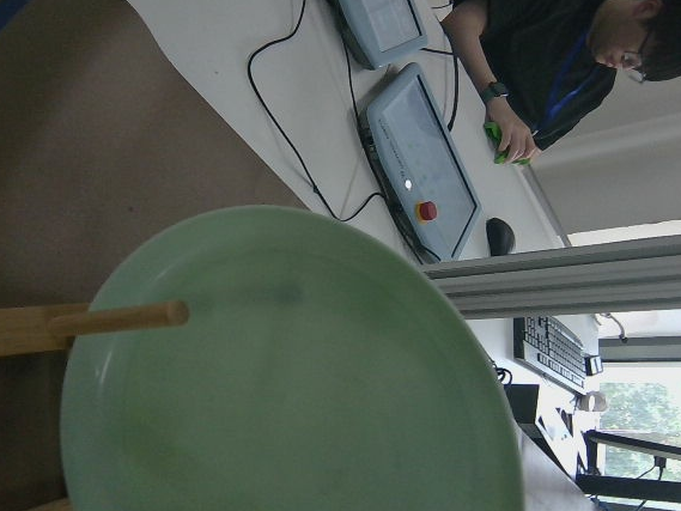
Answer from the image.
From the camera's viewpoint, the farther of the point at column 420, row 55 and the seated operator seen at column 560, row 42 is the seated operator seen at column 560, row 42.
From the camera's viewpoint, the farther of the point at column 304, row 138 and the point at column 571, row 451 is the point at column 571, row 451.
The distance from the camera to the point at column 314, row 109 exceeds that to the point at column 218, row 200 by 298 mm.
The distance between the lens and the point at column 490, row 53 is 1402 mm.
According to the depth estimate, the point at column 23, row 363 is 271 mm from the camera.
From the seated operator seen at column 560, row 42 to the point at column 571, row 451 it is 976 mm.
